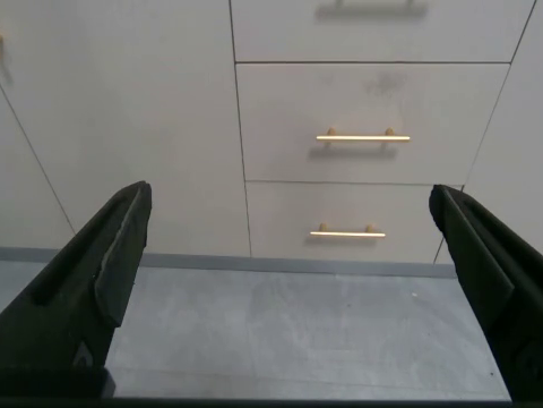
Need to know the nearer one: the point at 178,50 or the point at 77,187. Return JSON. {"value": "point at 178,50"}
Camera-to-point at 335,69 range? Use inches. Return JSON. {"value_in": 22.3}
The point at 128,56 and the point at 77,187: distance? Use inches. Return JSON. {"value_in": 12.8}
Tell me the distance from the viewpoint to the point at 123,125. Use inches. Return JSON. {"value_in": 25.6}
